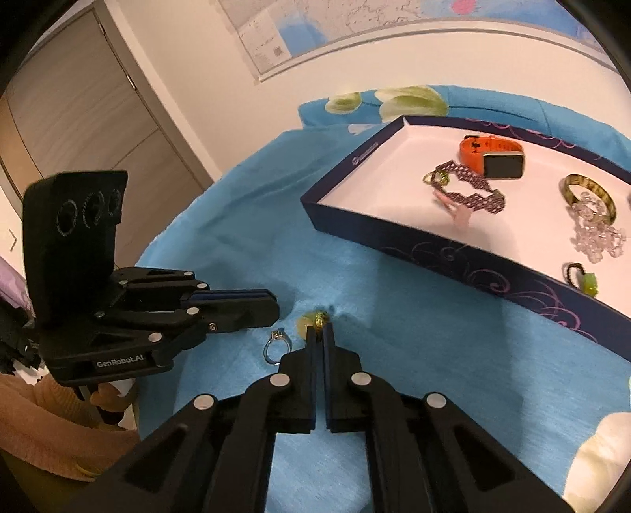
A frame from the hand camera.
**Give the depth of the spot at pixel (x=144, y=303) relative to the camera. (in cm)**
13.4

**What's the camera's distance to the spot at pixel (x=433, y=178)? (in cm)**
17.2

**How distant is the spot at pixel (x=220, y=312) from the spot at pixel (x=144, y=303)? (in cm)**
6.6

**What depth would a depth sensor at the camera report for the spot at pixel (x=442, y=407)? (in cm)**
6.1

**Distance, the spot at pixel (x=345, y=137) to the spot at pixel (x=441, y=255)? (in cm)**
26.6

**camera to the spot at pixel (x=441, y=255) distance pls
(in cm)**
11.6

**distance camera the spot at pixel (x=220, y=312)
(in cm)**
12.4

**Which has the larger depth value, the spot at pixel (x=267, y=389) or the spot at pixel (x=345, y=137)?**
spot at pixel (x=345, y=137)

